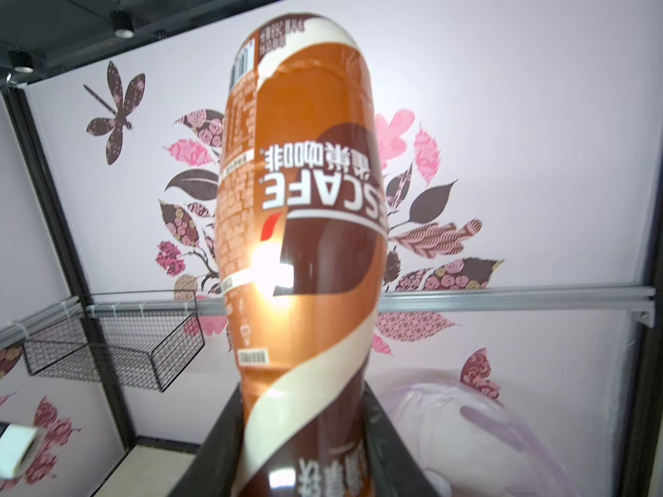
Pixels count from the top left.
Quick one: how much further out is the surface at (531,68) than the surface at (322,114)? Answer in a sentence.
It's 369 millimeters deeper.
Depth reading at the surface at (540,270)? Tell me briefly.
Somewhere near 538 millimeters.
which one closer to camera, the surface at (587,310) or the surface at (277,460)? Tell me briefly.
Going with the surface at (277,460).
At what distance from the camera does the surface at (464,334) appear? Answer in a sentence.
Its depth is about 605 millimeters.
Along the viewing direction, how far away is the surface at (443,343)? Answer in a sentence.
The surface at (443,343) sits about 619 millimeters away.
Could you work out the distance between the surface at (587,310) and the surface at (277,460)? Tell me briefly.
About 672 millimeters.
